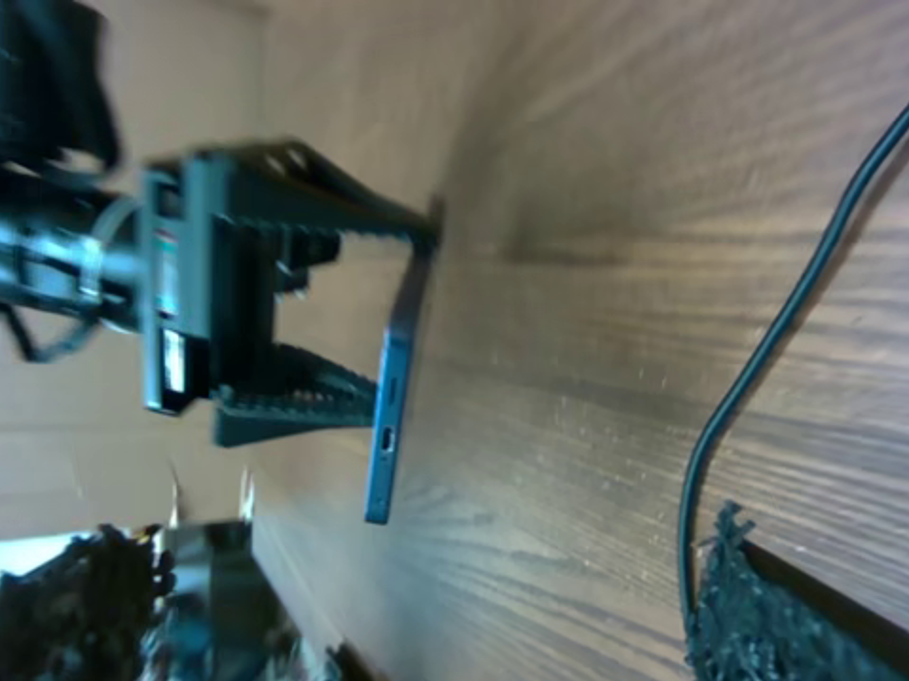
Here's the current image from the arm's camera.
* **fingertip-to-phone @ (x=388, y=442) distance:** 0.092 m
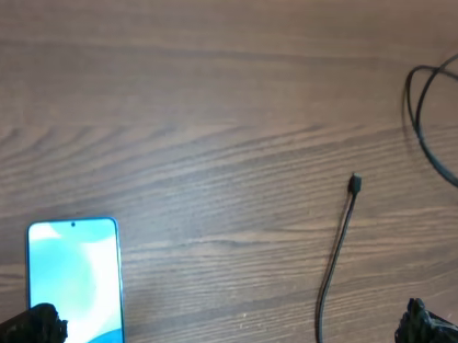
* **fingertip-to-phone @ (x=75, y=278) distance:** 0.260 m
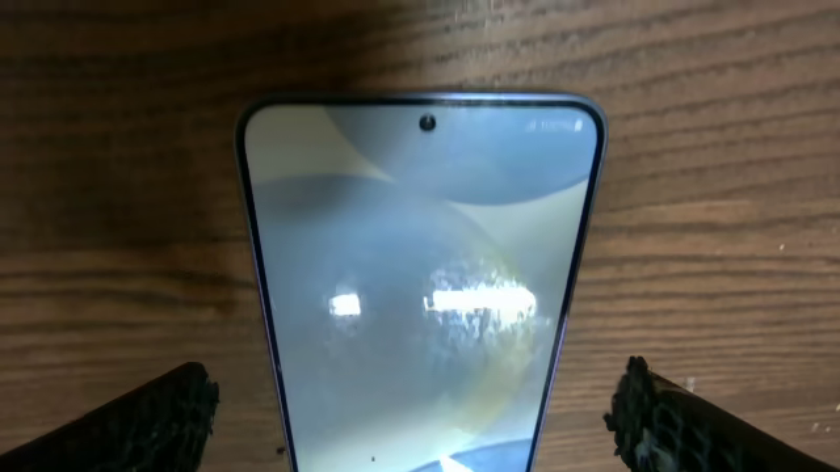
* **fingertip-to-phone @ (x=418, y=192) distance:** 0.043 m
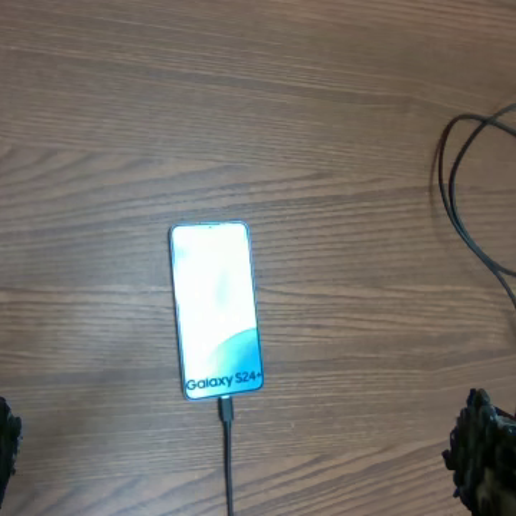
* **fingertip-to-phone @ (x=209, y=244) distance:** 0.342 m
